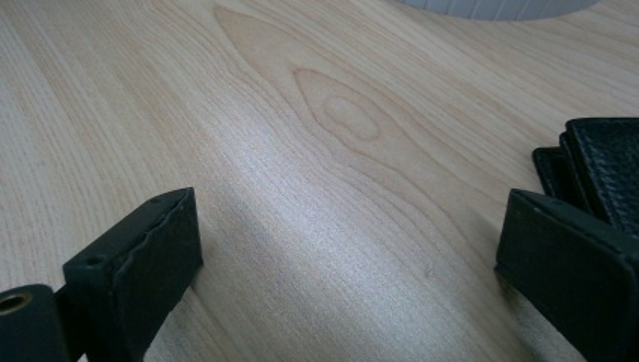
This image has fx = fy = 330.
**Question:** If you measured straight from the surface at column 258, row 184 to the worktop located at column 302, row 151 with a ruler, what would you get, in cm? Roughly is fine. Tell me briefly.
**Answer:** 2 cm

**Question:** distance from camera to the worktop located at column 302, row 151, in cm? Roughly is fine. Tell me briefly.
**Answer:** That's 11 cm.

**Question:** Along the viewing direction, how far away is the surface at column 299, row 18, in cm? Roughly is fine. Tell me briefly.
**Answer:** Estimated at 15 cm.

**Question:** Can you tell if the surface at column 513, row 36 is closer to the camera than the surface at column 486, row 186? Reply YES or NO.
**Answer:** NO

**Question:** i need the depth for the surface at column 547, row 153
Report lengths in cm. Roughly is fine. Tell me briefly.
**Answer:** 11 cm, roughly.

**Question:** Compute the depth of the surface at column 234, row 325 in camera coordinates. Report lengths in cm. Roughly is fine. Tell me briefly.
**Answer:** 9 cm, roughly.

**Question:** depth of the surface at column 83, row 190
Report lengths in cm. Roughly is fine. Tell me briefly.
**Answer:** Somewhere near 11 cm.

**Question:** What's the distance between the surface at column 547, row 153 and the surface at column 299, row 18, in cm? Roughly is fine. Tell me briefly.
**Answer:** Somewhere around 11 cm.

